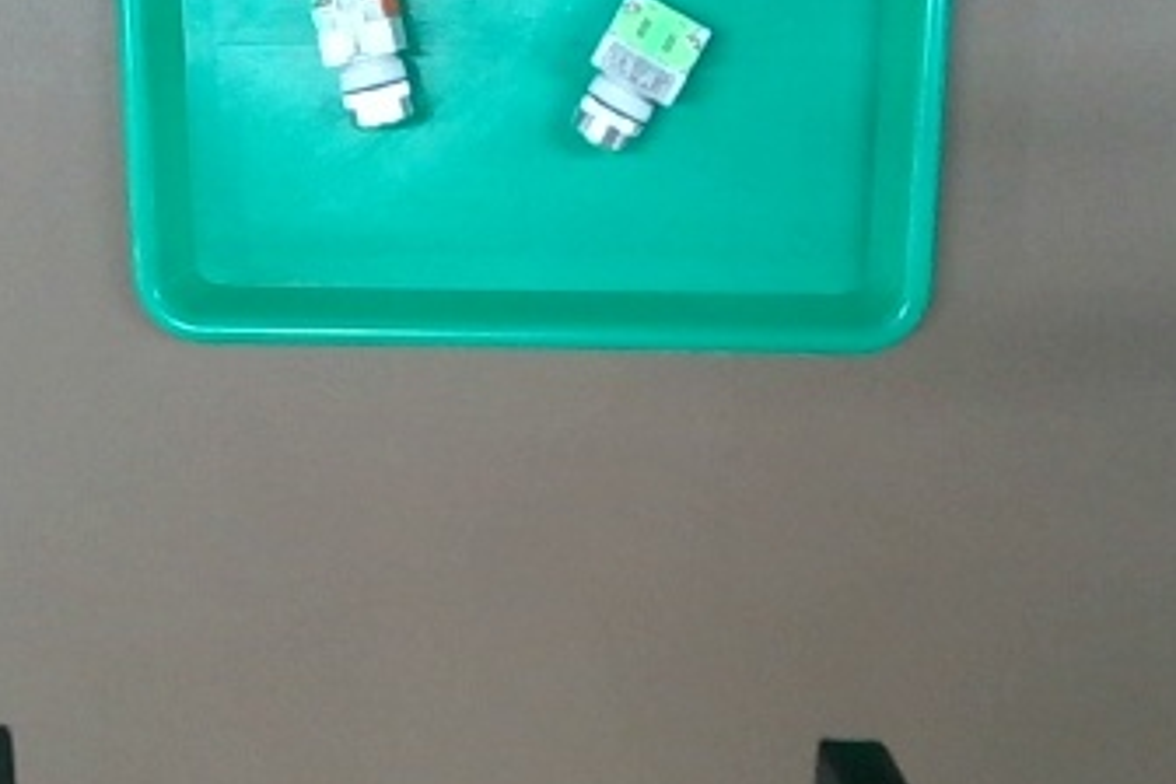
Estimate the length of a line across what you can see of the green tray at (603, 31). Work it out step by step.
Actual size ≈ 33.5 cm
Opposite edges: (124, 31), (943, 31)
Size in pixels = 943 − 124 = 819 px
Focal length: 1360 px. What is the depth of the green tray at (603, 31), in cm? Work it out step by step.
Depth = focal length × actual size / size in pixels = 1360 × 33.5 / 819 = 55.6 cm
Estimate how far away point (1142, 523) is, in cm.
60.4
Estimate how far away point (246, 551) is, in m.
0.639
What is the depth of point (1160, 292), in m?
0.581
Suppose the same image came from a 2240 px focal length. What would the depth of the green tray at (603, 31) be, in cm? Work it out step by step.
Depth = focal length × actual size / size in pixels = 2240 × 33.5 / 819 = 91.6 cm
